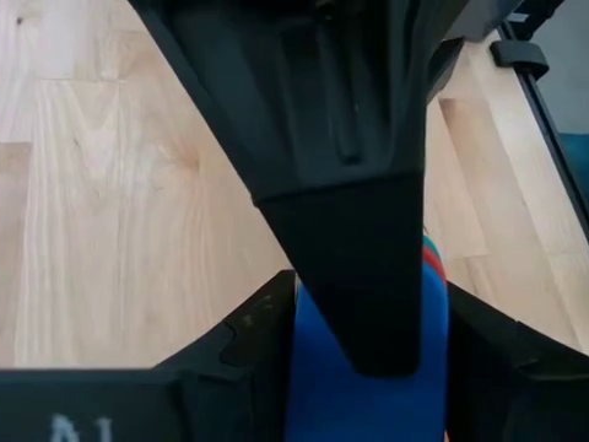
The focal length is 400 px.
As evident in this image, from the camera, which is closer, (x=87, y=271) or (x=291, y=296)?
(x=291, y=296)

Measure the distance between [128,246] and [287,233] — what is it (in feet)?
0.60

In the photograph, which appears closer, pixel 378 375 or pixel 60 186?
pixel 378 375

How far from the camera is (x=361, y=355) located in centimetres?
7.5

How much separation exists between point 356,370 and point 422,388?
0.046ft

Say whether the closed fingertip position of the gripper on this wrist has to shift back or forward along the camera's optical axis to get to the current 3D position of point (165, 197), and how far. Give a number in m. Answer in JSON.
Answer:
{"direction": "forward", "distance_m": 0.135}

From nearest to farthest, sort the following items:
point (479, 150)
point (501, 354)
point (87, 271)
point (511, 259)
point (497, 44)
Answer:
1. point (501, 354)
2. point (87, 271)
3. point (511, 259)
4. point (479, 150)
5. point (497, 44)

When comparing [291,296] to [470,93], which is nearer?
[291,296]

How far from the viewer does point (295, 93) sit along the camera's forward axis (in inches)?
2.54

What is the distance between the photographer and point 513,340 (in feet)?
0.21

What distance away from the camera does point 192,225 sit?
0.24m

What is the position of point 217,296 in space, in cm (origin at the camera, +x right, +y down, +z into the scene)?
(-4.3, 4.2, 22.6)

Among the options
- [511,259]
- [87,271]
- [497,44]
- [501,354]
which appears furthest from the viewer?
[497,44]

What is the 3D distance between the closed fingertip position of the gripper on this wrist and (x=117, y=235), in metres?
0.17

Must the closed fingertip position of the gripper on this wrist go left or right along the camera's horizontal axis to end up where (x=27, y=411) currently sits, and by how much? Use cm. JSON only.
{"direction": "left", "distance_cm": 4.1}

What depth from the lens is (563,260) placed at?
11.03 inches

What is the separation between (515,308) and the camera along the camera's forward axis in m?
0.26

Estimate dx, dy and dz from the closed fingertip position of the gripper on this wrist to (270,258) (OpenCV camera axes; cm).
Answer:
(-3.1, 0.2, 13.1)

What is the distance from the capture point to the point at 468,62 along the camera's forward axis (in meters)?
0.34

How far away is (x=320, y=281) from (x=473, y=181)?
0.854 feet

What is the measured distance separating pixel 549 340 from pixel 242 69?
0.07 metres

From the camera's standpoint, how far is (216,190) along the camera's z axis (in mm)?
250

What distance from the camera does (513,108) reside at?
33.2cm

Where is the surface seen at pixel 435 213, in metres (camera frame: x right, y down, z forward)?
(0.099, -0.006, 0.274)

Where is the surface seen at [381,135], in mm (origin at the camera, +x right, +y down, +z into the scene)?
(14, -13, 62)

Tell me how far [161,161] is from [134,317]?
0.10 metres

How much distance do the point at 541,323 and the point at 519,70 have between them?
0.766 ft
